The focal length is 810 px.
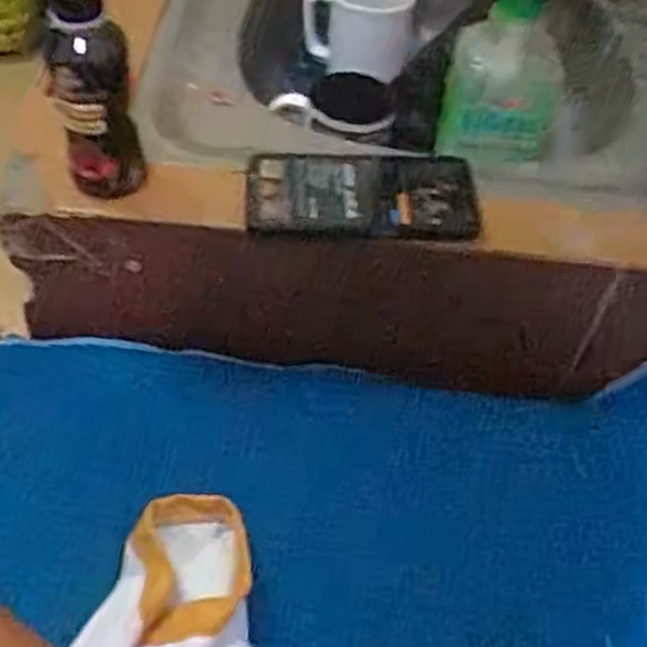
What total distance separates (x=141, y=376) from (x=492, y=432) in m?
0.287

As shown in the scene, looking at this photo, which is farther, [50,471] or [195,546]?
[50,471]

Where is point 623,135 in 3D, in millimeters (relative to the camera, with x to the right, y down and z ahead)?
(263, -165, 708)

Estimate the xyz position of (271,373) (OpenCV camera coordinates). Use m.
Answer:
(-0.042, 0.040, 0.655)

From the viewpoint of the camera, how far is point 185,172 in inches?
27.56

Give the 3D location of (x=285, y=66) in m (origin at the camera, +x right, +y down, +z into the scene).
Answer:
(-0.044, -0.299, 0.941)

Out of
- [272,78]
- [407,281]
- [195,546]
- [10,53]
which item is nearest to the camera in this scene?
[195,546]

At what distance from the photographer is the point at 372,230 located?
1.855 ft

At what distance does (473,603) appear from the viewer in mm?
648

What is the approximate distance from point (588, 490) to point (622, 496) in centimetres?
2.6

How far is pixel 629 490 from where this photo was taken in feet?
2.123

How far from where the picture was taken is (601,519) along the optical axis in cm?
64.6

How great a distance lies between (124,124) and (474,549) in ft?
1.373

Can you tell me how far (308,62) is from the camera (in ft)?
3.012

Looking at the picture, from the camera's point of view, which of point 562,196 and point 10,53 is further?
point 10,53

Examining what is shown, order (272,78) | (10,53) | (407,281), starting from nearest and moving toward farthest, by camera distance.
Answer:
(407,281), (272,78), (10,53)

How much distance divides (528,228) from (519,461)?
0.195 m

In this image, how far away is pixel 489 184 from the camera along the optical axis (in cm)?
61.4

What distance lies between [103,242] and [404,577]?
0.351 meters

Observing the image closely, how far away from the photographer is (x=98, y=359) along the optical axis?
2.135ft

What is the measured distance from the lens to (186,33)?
95.5cm

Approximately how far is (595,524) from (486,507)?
3.36 inches

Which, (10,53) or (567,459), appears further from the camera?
(10,53)
